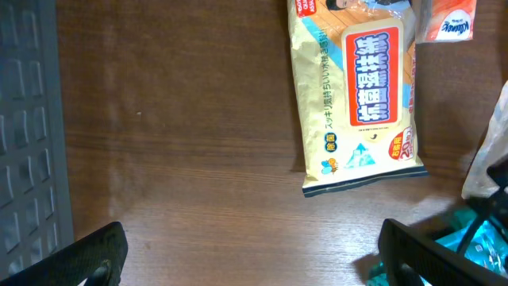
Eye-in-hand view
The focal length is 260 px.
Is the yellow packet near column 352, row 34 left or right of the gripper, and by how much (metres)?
right by 0.087 metres

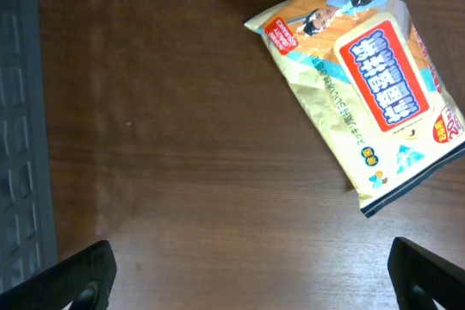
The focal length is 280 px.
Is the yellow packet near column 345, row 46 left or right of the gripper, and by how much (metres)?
right by 0.077 metres

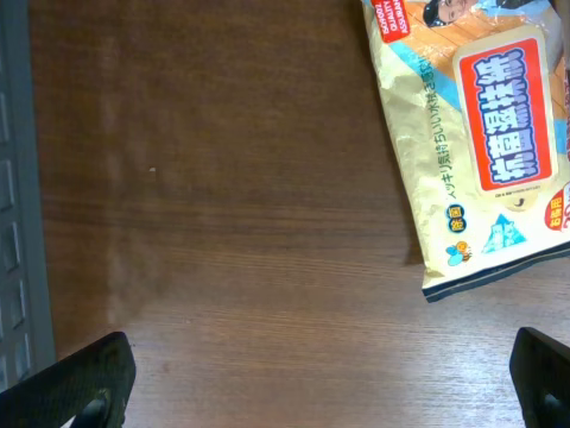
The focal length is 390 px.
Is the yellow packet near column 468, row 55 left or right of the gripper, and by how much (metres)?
right by 0.088 metres

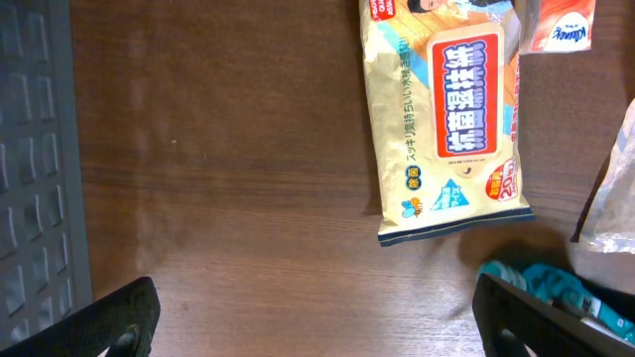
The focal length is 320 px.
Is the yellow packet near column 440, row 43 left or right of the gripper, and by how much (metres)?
right by 0.087 metres

